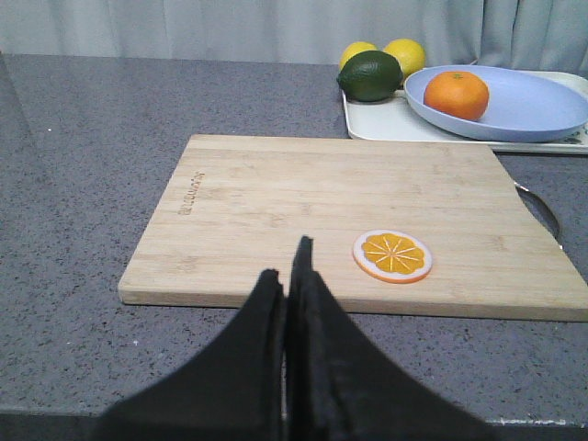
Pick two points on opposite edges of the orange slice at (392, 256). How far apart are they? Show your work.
Physical size ≈ 5.7 cm
Edges: (354, 245), (430, 267)
Size in pixels = √((430 - 354)² + (267 - 245)²) = 79 px
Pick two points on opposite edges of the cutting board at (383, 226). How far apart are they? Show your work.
Physical size ≈ 32.7 cm
Edges: (151, 218), (548, 233)
Size in pixels = √((548 - 151)² + (233 - 218)²) = 397 px
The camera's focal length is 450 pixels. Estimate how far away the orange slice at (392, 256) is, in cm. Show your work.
Depth = focal length × physical size / size in pixels = 450 × 5.7 / 79 = 32.5 cm
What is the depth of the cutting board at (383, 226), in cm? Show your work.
Depth = focal length × physical size / size in pixels = 450 × 32.7 / 397 = 37.1 cm
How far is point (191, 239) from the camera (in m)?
0.355
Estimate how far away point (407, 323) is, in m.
0.311
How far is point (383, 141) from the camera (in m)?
0.503
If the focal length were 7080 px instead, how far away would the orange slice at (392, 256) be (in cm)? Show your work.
Depth = focal length × physical size / size in pixels = 7080 × 5.7 / 79 = 510.8 cm
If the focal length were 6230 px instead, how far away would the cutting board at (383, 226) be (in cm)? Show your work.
Depth = focal length × physical size / size in pixels = 6230 × 32.7 / 397 = 513.2 cm
